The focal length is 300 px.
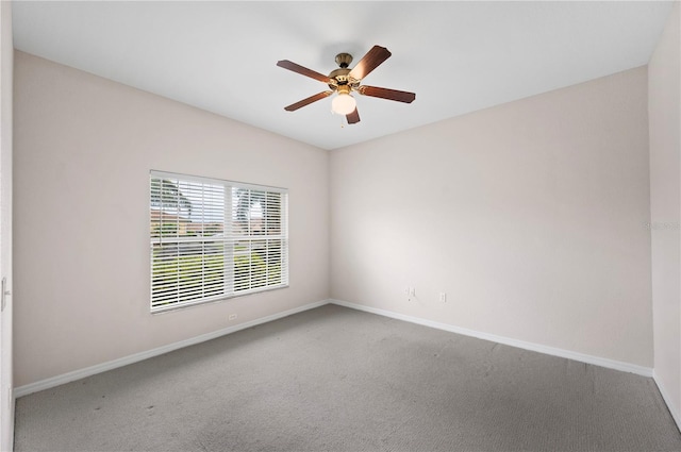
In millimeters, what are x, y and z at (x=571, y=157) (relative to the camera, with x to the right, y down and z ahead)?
(2305, -678, 2992)

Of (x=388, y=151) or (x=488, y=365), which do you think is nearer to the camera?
(x=488, y=365)

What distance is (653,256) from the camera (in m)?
2.56

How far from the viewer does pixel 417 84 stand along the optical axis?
9.71 feet

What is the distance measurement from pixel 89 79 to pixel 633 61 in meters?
4.79

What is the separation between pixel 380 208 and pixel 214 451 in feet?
11.5

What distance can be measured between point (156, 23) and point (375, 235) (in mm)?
3490

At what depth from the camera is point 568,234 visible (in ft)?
9.90

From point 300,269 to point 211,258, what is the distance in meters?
1.47

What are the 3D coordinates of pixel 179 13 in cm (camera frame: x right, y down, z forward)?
(-108, -143, 202)

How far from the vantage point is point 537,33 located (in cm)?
222

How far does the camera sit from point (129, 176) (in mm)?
2941

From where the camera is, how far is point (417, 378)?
2.67 metres

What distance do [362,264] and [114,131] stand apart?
3.50 meters

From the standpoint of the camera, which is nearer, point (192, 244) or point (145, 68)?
point (145, 68)

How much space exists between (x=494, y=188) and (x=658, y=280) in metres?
1.58

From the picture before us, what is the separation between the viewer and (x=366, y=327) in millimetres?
3990

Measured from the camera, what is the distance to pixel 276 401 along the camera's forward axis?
2301 mm

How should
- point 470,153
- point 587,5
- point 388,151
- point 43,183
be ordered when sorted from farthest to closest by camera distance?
1. point 388,151
2. point 470,153
3. point 43,183
4. point 587,5

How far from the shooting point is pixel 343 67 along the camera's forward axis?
2473 mm

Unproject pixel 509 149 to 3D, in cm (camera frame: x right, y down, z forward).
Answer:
(190, -86, 338)

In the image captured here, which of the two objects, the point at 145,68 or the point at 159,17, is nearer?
the point at 159,17

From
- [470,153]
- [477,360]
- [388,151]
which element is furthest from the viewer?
[388,151]
